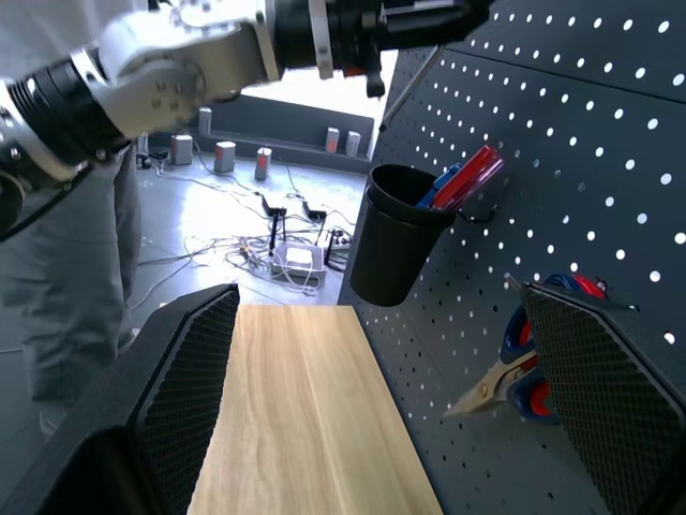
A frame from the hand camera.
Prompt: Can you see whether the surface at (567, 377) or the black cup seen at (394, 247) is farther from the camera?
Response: The black cup seen at (394, 247).

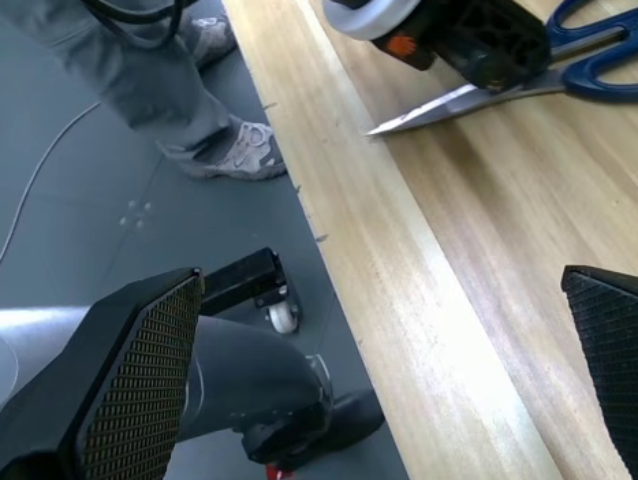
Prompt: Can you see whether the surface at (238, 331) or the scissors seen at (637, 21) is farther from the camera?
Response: The surface at (238, 331).

